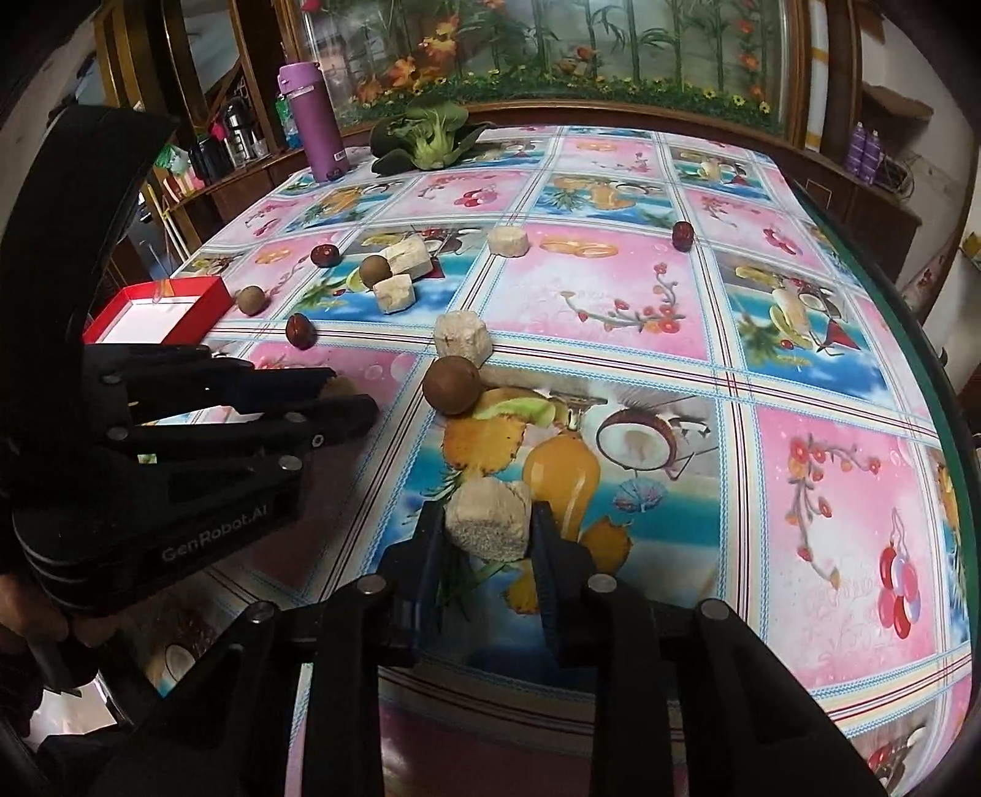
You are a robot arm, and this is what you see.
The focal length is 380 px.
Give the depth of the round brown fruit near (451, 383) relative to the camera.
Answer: 14.8 cm
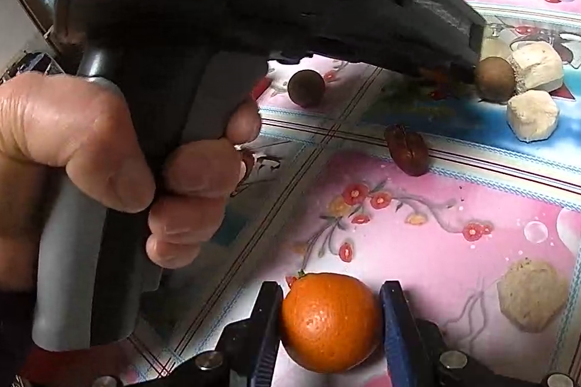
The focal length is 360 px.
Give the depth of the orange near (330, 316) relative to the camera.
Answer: 10.2 cm
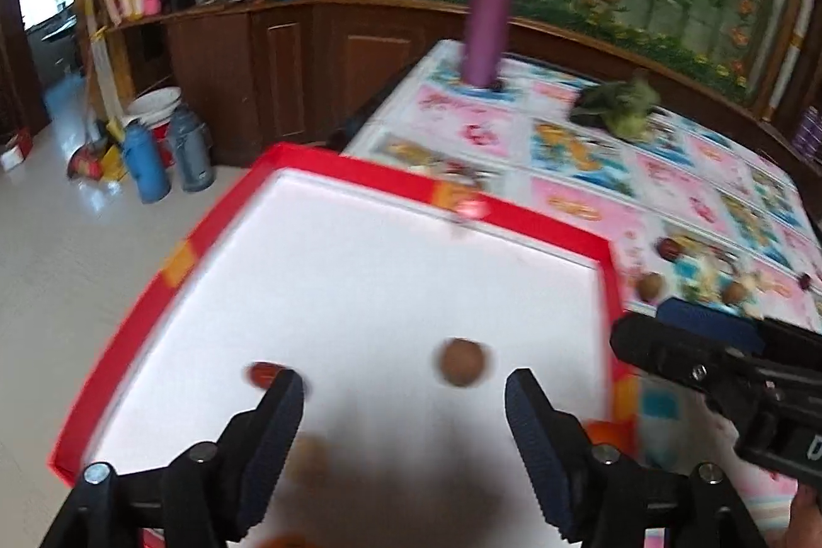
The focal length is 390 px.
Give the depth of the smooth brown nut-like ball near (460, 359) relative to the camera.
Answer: 18.2 cm
